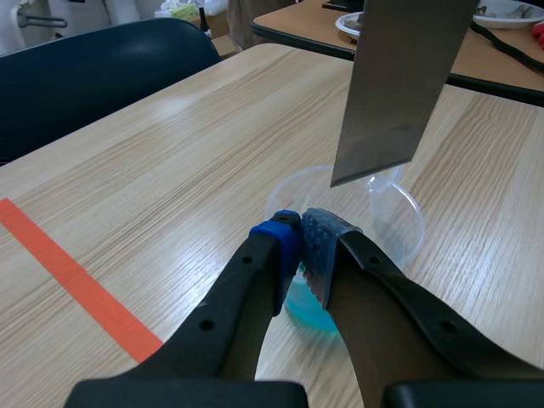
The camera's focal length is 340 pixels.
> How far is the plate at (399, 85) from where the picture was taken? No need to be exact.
116 mm
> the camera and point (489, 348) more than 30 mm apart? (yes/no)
yes
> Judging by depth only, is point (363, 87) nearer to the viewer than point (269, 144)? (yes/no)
yes
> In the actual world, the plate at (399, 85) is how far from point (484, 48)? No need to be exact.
631 mm
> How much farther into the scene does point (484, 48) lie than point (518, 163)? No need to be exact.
229 mm
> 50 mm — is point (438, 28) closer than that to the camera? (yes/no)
no
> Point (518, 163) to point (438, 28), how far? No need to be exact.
337 mm
